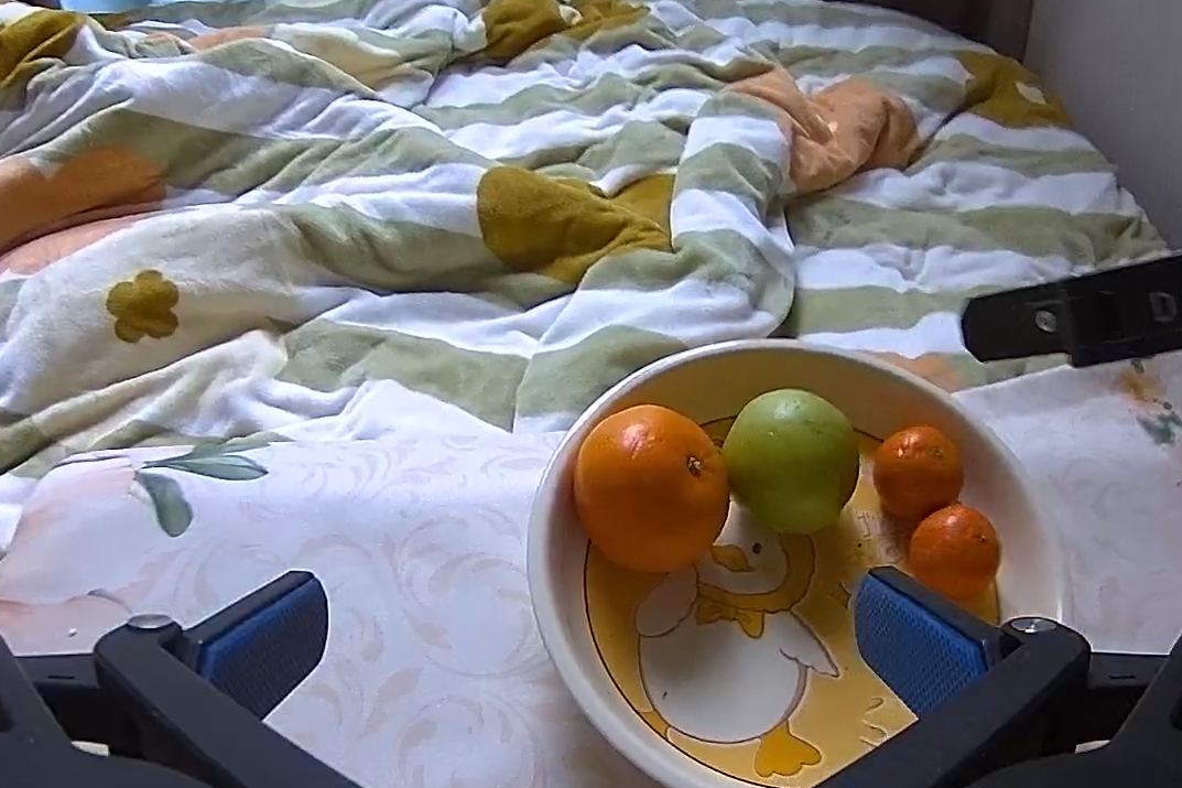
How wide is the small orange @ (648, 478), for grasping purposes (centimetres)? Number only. 5.2
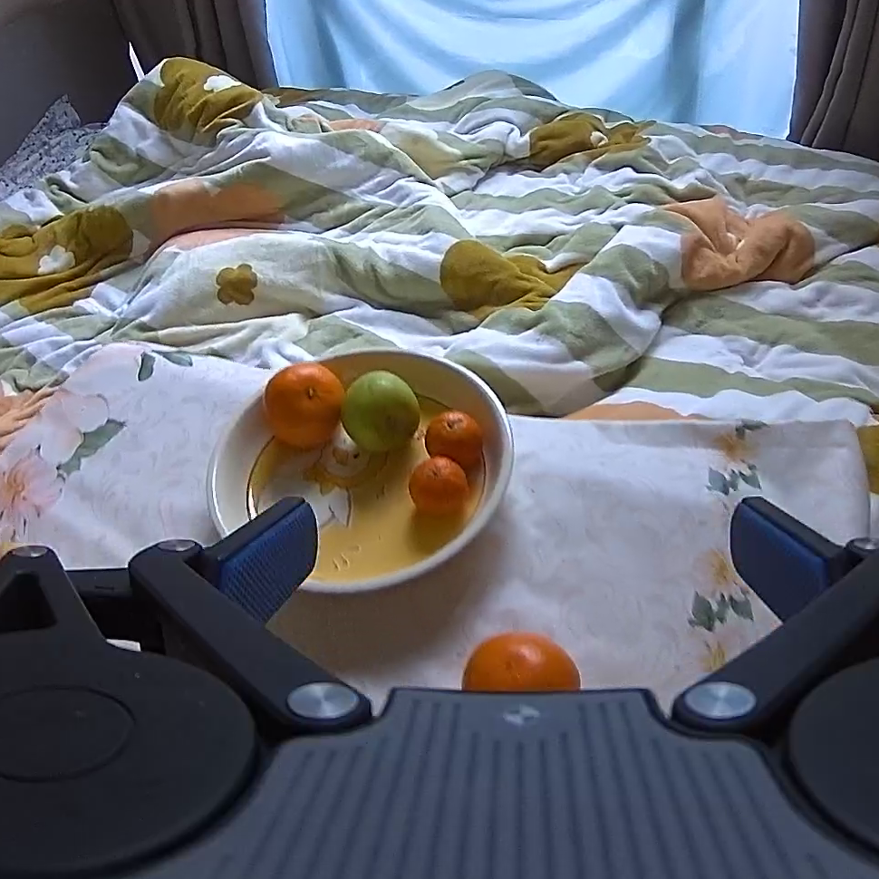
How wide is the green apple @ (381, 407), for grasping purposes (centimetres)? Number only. 5.1
